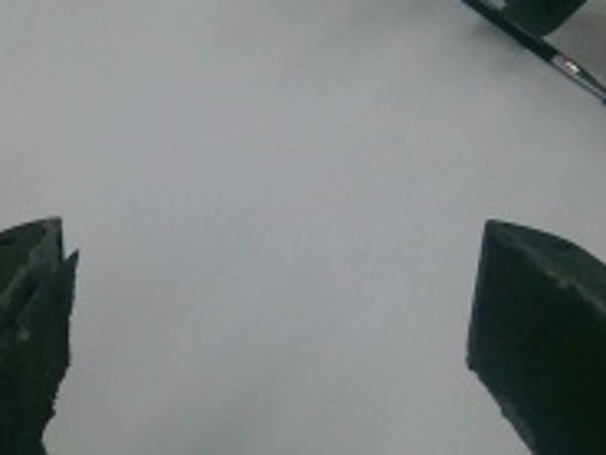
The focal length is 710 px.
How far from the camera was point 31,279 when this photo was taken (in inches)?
3.29

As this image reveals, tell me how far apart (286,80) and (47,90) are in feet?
0.328

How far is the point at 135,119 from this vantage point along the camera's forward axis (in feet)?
0.895

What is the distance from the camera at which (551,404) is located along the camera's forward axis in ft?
0.287

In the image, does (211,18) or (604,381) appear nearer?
(604,381)

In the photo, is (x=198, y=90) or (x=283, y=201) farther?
(x=198, y=90)

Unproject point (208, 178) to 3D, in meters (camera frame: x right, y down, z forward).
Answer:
(-0.036, -0.018, 0.262)

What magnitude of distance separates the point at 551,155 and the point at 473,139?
3.3 cm

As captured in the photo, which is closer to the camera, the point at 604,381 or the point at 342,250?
the point at 604,381

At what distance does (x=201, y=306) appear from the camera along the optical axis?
227mm

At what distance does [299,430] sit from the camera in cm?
20.9

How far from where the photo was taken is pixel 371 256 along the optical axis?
255 millimetres

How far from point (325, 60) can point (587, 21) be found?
14.9 cm

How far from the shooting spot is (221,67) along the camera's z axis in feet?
0.992

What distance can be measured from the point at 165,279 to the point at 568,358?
16.4 cm

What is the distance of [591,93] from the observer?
0.341 m

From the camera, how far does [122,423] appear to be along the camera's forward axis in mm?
197

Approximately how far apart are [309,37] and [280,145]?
73mm

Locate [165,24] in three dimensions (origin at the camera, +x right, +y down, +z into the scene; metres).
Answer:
(-0.062, -0.091, 0.314)

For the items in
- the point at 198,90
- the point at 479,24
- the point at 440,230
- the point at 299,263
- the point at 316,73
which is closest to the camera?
the point at 299,263

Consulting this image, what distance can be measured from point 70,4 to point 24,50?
0.038 meters

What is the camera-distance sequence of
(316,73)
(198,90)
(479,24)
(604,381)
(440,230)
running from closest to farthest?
(604,381) → (440,230) → (198,90) → (316,73) → (479,24)

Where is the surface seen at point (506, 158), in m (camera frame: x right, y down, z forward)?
(0.081, -0.028, 0.302)
